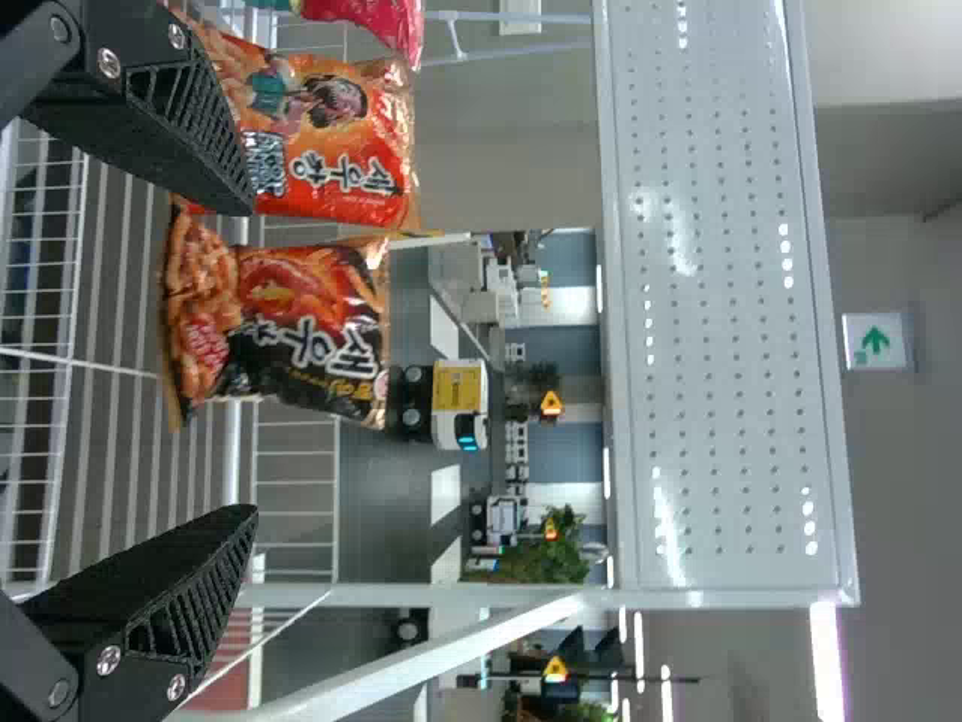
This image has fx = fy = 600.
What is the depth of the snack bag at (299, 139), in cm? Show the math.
Real span ≈ 14.6 cm
Opposite edges: (291, 215), (309, 55)
Apparent span = √((309 − 291)² + (215 − 55)²) = 161 px
Distance = focal length × real span / apparent span = 600 × 14.6 / 161 = 54.4 cm
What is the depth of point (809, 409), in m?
0.498
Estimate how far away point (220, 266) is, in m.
0.463
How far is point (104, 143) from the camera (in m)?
0.120
